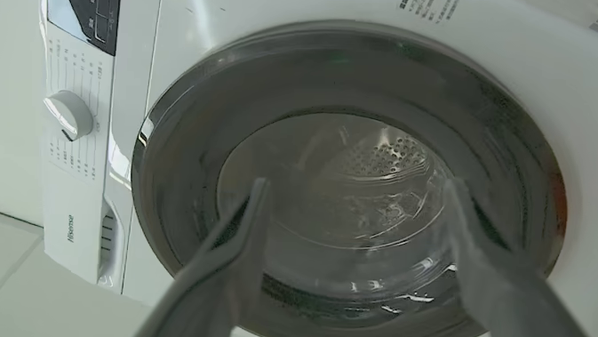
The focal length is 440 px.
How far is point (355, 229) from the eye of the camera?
61.7cm

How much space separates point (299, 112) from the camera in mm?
446

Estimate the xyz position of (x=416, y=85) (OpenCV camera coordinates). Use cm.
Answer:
(10.4, -7.5, 38.4)

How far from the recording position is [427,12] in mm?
379

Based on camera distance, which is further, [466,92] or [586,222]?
[586,222]

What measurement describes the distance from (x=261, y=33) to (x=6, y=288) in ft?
4.538

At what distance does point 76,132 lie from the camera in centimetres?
53.1

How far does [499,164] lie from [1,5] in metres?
1.314

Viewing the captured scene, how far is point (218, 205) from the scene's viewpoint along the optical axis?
0.552m

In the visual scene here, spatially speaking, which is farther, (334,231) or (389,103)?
(334,231)

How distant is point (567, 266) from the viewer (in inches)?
20.44

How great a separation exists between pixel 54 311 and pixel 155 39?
1.209 metres

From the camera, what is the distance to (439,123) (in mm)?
410

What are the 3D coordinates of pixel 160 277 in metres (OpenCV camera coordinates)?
(-0.202, 0.159, 0.672)

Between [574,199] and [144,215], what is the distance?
1.654 feet

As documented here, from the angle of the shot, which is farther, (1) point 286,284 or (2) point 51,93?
(1) point 286,284

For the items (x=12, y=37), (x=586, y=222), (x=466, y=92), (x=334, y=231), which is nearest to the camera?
(x=466, y=92)

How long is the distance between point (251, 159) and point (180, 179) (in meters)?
0.082

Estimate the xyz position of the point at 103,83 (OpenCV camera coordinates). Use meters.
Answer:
(-0.210, -0.093, 0.499)

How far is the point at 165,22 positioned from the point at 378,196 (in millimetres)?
321

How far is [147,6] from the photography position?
43.5 centimetres

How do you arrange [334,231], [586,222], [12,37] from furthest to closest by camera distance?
[12,37] → [334,231] → [586,222]

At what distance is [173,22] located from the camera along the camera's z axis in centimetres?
43.8
